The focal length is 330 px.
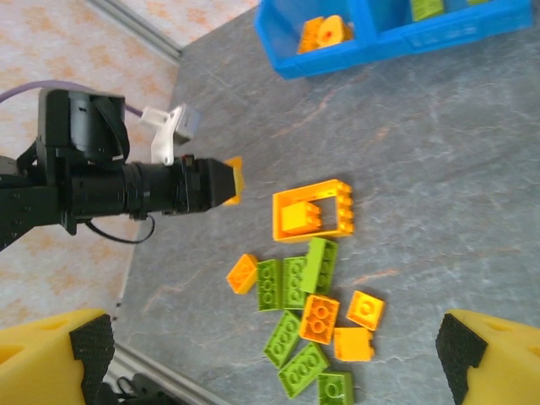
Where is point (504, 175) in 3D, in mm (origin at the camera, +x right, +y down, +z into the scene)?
(221, -23, 311)

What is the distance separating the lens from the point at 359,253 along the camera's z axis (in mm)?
383

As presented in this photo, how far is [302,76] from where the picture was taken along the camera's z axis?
491 mm

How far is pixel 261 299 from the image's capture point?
17.00 inches

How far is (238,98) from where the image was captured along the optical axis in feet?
2.04

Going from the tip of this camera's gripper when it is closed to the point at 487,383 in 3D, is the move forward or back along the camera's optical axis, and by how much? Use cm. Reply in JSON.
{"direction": "back", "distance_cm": 2.0}

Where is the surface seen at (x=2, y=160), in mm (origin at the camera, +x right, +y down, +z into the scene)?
(-236, -34, 284)

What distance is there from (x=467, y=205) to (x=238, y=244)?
318 mm

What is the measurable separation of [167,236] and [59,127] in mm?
385

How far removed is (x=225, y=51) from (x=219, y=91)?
3.90 inches

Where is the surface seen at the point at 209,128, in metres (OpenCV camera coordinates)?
(-0.127, -0.141, 0.656)

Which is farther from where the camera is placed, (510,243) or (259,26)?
(259,26)

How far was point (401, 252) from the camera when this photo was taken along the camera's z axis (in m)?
0.35

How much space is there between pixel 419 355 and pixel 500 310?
8.4 centimetres

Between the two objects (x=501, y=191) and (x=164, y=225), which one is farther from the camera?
(x=164, y=225)

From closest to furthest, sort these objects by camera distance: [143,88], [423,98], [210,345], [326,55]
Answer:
1. [423,98]
2. [326,55]
3. [210,345]
4. [143,88]

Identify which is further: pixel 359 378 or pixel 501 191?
pixel 359 378

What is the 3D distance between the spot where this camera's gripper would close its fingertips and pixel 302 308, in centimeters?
32.0

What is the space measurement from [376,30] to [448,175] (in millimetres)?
183

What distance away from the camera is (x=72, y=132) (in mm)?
294

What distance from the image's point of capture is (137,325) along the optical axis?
0.63 m

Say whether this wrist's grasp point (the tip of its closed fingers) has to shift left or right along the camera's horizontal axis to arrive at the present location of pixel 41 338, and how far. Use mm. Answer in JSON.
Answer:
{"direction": "left", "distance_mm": 51}

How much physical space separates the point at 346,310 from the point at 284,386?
0.12 meters

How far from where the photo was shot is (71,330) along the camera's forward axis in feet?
0.25

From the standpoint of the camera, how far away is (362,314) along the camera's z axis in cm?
34.9

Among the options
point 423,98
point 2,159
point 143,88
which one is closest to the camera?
point 2,159

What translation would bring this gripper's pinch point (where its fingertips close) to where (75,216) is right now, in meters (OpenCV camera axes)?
(-0.188, -0.019, 0.217)
